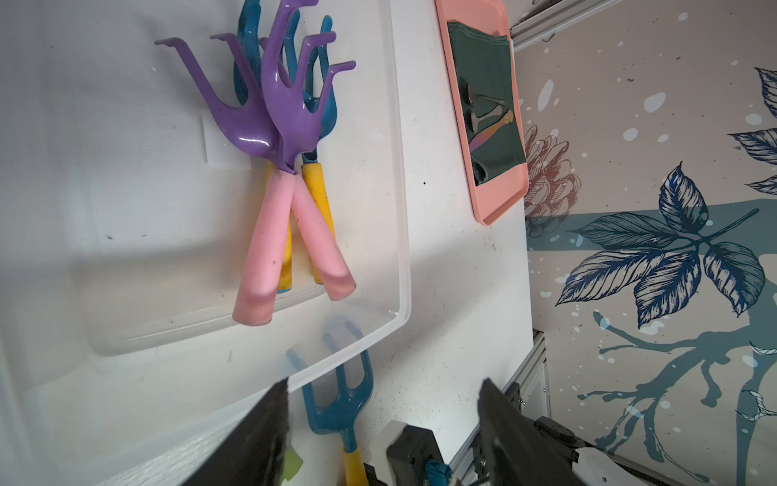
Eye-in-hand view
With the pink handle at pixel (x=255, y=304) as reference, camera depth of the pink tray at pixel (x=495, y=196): farther.
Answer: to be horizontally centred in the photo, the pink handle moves right.
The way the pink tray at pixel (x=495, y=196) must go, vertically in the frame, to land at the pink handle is down.
